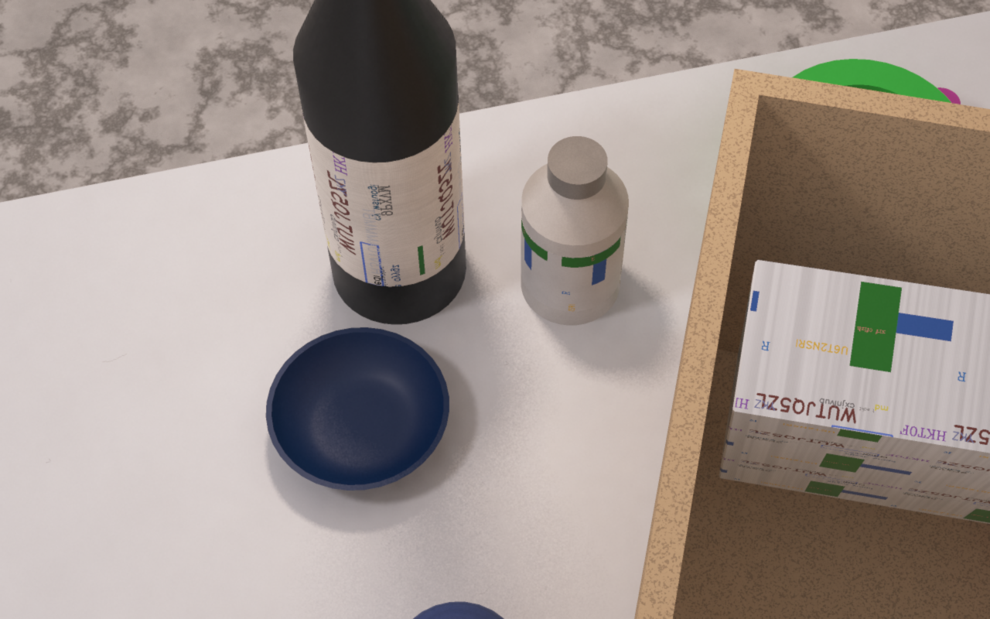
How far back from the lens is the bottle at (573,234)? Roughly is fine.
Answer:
797 mm
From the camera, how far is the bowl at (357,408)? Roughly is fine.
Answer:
838 mm
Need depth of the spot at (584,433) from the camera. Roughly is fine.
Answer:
833 mm
